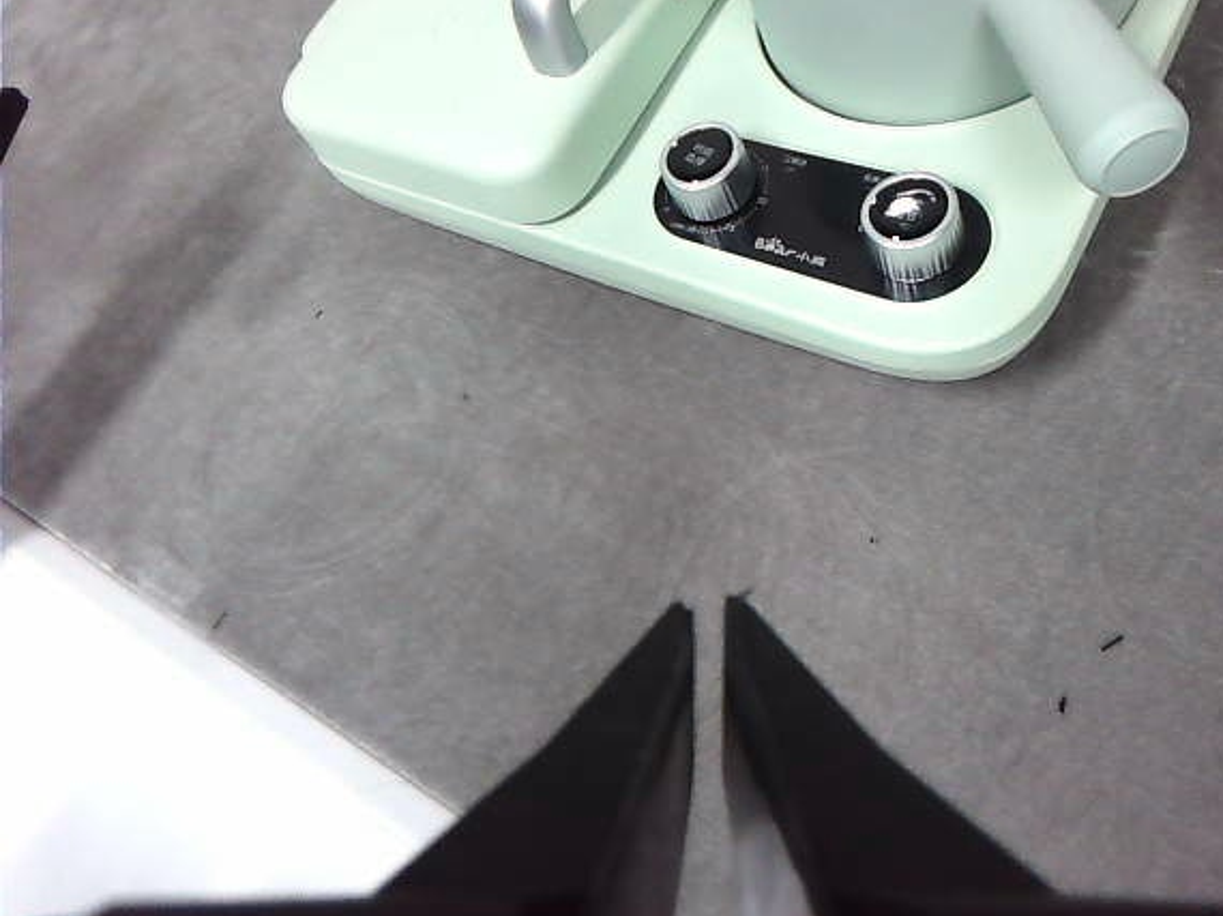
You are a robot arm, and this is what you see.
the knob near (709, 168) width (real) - 0.03 meters
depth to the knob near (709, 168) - 0.36 meters
